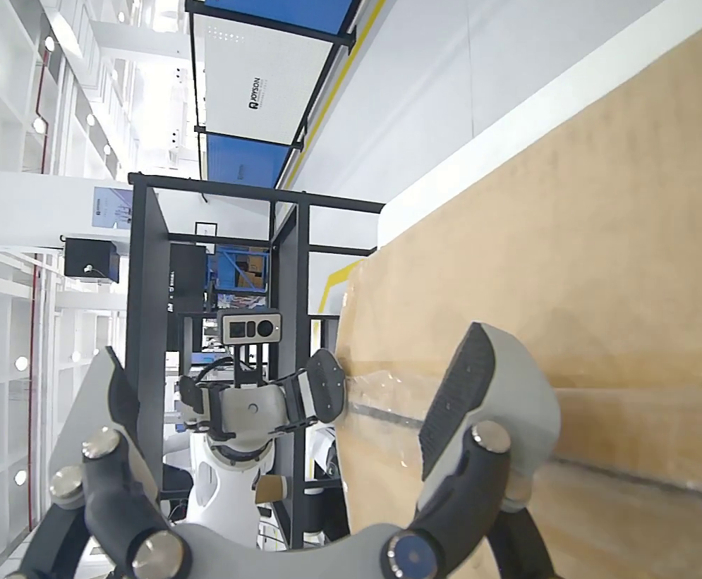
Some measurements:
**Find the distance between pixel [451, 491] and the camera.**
around 2.7 inches

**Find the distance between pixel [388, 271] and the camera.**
around 9.7 inches

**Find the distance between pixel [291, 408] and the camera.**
around 11.3 inches

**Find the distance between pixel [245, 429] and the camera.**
around 10.8 inches

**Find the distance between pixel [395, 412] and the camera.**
around 8.3 inches

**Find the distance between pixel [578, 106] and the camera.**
around 11.9 inches

